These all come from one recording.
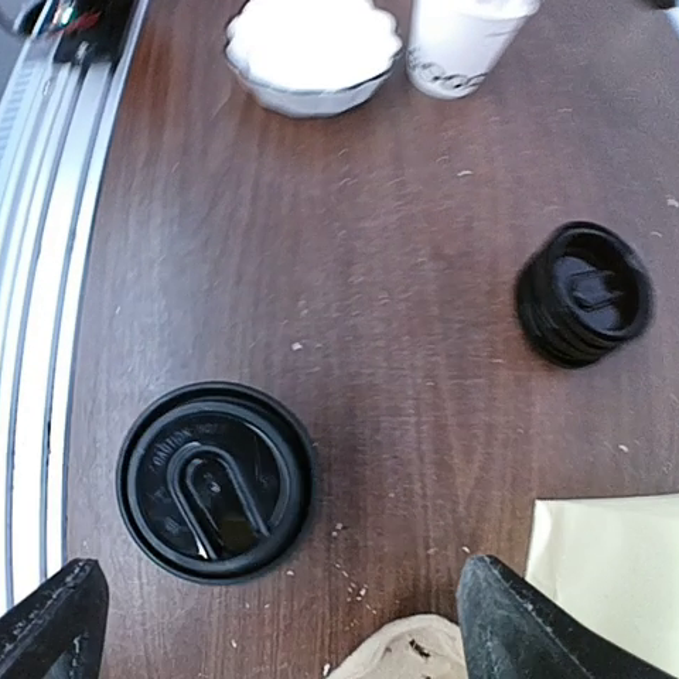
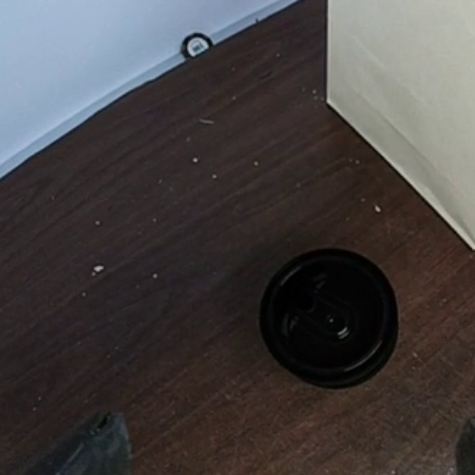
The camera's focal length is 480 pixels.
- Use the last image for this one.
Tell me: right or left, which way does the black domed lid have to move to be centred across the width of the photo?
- left
